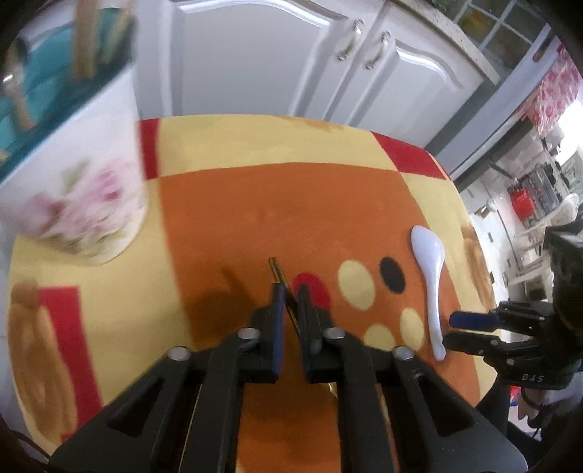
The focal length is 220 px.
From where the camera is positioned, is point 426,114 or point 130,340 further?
point 426,114

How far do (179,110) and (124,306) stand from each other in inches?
17.44

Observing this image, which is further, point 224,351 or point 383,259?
point 383,259

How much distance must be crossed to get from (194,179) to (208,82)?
327 mm

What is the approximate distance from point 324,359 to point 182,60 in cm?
47.7

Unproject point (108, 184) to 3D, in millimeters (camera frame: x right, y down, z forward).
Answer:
(-89, -26, 82)

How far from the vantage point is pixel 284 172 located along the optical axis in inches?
7.79

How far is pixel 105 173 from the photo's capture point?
0.247 feet

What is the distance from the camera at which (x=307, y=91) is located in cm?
42.5

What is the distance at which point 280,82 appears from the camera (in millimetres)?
391

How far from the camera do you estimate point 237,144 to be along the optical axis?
7.81 inches

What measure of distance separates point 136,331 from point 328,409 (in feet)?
0.463

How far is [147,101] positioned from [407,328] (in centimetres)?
56.8

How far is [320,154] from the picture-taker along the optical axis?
0.726 feet

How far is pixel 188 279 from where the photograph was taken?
0.138 metres

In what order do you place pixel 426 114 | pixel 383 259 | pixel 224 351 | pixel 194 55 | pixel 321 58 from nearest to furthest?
pixel 224 351 < pixel 383 259 < pixel 194 55 < pixel 321 58 < pixel 426 114

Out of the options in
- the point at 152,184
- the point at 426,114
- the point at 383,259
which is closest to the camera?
the point at 152,184

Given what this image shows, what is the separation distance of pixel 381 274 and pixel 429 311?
67 mm

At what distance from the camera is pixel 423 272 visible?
0.637ft

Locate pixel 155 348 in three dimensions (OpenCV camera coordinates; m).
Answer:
(-0.086, 0.071, 0.112)

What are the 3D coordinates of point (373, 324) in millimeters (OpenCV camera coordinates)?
(67, 68, 159)

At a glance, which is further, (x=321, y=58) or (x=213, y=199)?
(x=321, y=58)

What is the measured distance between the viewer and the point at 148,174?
0.529 ft
